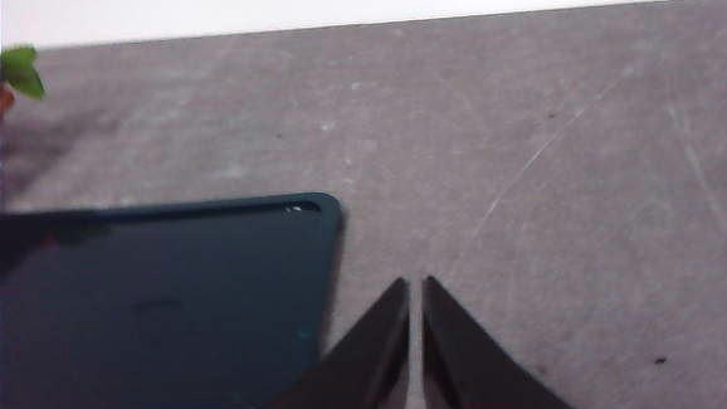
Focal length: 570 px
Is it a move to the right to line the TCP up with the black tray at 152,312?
no

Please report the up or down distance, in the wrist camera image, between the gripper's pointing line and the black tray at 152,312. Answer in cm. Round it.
11 cm down

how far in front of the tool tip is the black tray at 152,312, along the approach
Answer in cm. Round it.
roughly 15 cm

